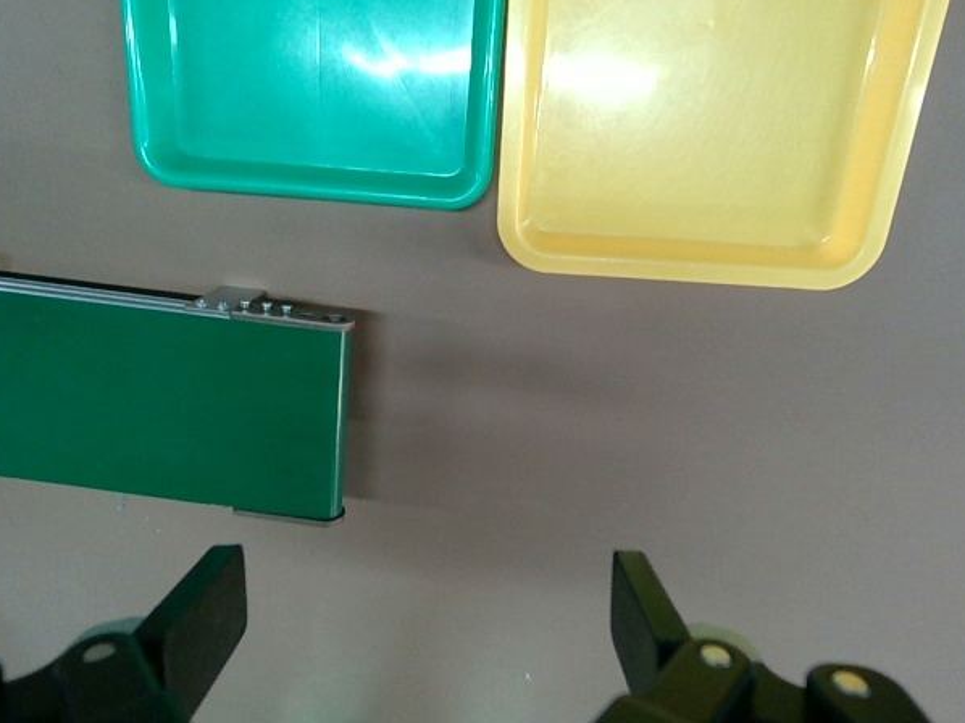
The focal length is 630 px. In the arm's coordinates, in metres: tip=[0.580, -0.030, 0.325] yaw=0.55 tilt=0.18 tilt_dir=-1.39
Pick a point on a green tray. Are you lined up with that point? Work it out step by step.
Green tray: pixel (318, 78)
Spot straight below the gripper: (484, 297)
Gap right in the picture ≈ -0.115 m
Gap up in the picture ≈ 0.159 m
Picture right, in the arm's axes = (cos(yaw), sin(yaw)) = (cos(0.55), sin(0.55)) = (0.853, 0.523)
Picture up, in the arm's axes = (-sin(yaw), cos(yaw)) = (-0.523, 0.853)
Move = gap right × picture right + gap up × picture up = -0.115 × (0.853, 0.523) + 0.159 × (-0.523, 0.853) = (-0.181, 0.075) m
Goal = tip + move = (0.580, -0.030) + (-0.181, 0.075) = (0.399, 0.045) m
Length of the move = √((-0.181)² + 0.075²) = 0.196 m
Lined up (within 0.02 m)? 0.196 ≥ 0.02, so no
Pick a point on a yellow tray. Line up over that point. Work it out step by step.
Yellow tray: pixel (712, 126)
Spot straight below the gripper: (484, 297)
Gap right in the picture ≈ 0.159 m
Gap up in the picture ≈ 0.123 m
Picture right, in the arm's axes = (cos(yaw), sin(yaw)) = (cos(0.55), sin(0.55)) = (0.853, 0.523)
Picture up, in the arm's axes = (-sin(yaw), cos(yaw)) = (-0.523, 0.853)
Move = gap right × picture right + gap up × picture up = 0.159 × (0.853, 0.523) + 0.123 × (-0.523, 0.853) = (0.071, 0.188) m
Goal = tip + move = (0.580, -0.030) + (0.071, 0.188) = (0.651, 0.158) m
Length of the move = √(0.071² + 0.188²) = 0.201 m
Lined up before the move (within 0.02 m)? 0.201 ≥ 0.02, so no
